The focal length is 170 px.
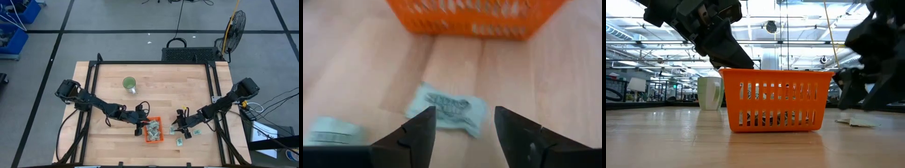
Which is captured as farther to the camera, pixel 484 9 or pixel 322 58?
pixel 322 58

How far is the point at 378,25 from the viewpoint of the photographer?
0.601ft

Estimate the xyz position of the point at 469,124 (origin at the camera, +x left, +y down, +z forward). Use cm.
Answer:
(-1.2, 3.0, 12.3)

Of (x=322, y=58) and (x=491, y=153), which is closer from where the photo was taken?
(x=491, y=153)

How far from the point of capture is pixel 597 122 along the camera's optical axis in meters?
0.126

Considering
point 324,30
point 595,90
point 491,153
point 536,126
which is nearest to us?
point 536,126

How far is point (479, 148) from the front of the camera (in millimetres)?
117

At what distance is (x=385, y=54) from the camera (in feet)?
0.532

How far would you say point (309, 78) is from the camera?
150mm

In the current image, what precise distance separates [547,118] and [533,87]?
2.7 cm

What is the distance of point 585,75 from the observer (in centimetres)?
14.7

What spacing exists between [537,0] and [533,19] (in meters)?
0.019

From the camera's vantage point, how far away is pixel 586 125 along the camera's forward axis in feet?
0.409

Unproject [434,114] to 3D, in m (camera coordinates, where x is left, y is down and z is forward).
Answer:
(0.010, 0.018, 0.095)

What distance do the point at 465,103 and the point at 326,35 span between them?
17.1 cm

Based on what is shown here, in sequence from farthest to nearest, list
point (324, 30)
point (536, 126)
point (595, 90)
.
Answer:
point (324, 30), point (595, 90), point (536, 126)

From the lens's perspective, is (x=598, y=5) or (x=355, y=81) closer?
(x=355, y=81)

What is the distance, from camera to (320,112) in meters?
0.133

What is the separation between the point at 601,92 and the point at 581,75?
1.9cm

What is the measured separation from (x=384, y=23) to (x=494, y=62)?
13.0 cm

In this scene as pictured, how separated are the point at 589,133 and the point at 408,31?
18.1 centimetres

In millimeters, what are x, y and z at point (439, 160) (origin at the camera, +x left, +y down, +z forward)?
(9, 53, 114)

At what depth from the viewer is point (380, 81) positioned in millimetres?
147
